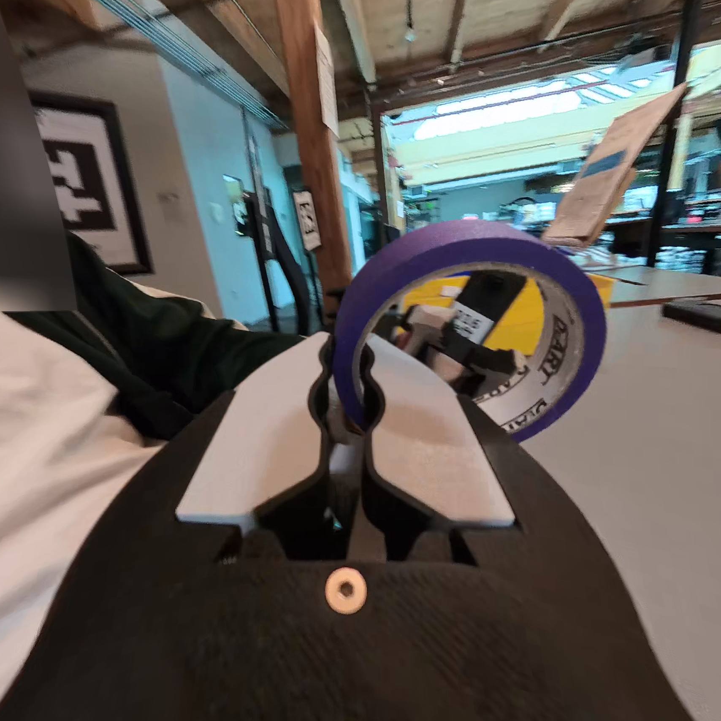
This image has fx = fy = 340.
**Which is farther out, the spot at (x=244, y=38) or the gray table located at (x=644, y=455)?
A) the gray table located at (x=644, y=455)
B) the spot at (x=244, y=38)**
B)

**Depth estimate for the spot at (x=594, y=55), please.
A) 4.72 m
B) 2.44 m**
A)

**How far is the spot at (x=292, y=75) from me, looking through this camera?
A) 0.96 m
B) 0.56 m
C) 2.80 m
D) 1.63 m**
D)

**Depth-wise, the spot at (x=175, y=232) or the spot at (x=34, y=423): which comes first?
A) the spot at (x=175, y=232)
B) the spot at (x=34, y=423)**
B)

**the spot at (x=558, y=21) further than 2.3 m from cam
A) No
B) Yes**
B)

